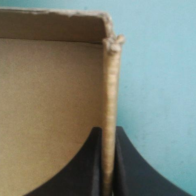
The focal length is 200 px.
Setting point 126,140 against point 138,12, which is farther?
point 138,12

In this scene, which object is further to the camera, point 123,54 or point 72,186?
point 123,54

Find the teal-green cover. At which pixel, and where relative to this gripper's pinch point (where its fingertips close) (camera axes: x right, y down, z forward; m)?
(179, 102), offset (0.104, -0.020, 0.147)

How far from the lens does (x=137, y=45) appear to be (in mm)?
274

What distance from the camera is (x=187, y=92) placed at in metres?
0.271

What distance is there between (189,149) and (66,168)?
236mm

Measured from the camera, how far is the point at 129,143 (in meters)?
0.099

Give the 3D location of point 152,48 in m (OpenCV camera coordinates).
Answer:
(0.075, -0.068, 0.274)

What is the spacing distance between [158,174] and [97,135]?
0.040m

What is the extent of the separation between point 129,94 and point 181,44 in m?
0.101

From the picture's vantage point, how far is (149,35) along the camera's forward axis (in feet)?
0.901

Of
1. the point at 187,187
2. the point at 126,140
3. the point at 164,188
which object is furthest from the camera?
the point at 187,187

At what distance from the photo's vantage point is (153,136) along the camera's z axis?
270 mm

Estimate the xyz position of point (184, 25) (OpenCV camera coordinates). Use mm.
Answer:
(120, -101, 274)

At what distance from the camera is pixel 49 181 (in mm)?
69

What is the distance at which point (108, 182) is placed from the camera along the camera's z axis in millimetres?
95

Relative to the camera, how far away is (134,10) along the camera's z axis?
27.6cm

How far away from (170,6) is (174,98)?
0.129 m
